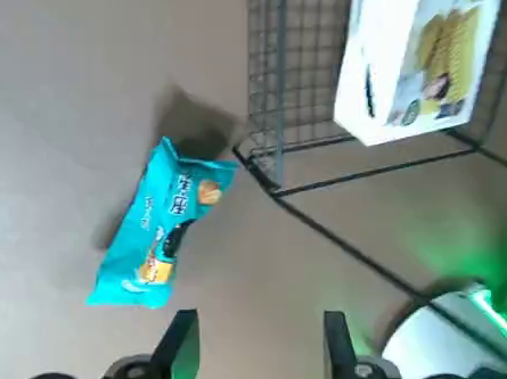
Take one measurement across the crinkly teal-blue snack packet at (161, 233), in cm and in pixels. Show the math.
True size ≈ 10.4 cm
Edge pixels: (129, 306), (195, 158)
Apparent size = √((195 − 129)² + (306 − 158)²) = 162 px
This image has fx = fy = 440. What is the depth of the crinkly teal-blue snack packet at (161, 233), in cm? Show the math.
Depth = focal length × true size ÷ apparent size = 440 × 10.4 ÷ 162 = 28.2 cm
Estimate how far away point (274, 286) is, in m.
0.390
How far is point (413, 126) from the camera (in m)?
0.296
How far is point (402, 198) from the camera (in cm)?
41.1
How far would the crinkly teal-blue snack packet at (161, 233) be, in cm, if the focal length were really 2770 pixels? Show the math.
Depth = focal length × true size ÷ apparent size = 2770 × 10.4 ÷ 162 = 177.8 cm
